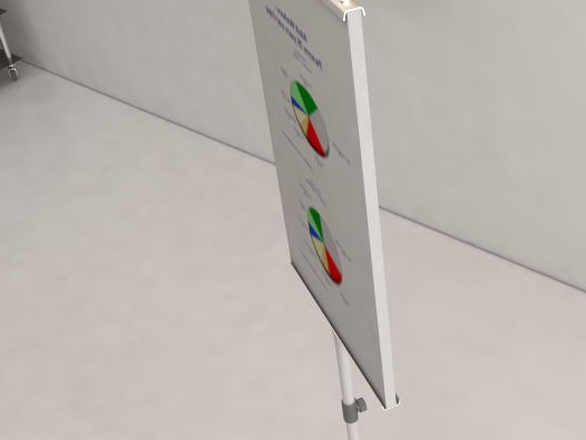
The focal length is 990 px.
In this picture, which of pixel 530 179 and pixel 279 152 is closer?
pixel 279 152

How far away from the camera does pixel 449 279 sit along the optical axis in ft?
14.3

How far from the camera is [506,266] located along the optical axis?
4369 millimetres

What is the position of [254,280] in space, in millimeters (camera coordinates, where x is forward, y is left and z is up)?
(4519, 174, -275)

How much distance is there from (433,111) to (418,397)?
1.24 m

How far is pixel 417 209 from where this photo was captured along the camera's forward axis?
4670 millimetres

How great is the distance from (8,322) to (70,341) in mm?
357

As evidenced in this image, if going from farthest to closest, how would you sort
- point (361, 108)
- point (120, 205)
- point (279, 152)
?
point (120, 205)
point (279, 152)
point (361, 108)

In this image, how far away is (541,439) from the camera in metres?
3.57

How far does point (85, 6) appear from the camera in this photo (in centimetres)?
577

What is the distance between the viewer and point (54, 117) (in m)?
5.99

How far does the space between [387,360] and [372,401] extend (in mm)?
1547

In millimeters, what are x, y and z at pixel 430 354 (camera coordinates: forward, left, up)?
(3994, -561, -550)

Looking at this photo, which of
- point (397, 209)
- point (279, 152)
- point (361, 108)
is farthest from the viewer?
point (397, 209)

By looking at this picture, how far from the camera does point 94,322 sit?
4426 mm

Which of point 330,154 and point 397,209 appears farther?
point 397,209

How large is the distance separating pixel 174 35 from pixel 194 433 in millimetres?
2354

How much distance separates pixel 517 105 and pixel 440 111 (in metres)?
0.41

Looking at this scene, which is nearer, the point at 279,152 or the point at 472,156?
the point at 279,152

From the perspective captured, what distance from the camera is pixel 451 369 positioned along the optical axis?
3.91 meters

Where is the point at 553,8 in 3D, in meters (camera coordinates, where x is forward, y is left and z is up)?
(3.56, -0.95, 0.77)

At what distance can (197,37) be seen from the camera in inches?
203

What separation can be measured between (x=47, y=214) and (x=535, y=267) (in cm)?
249
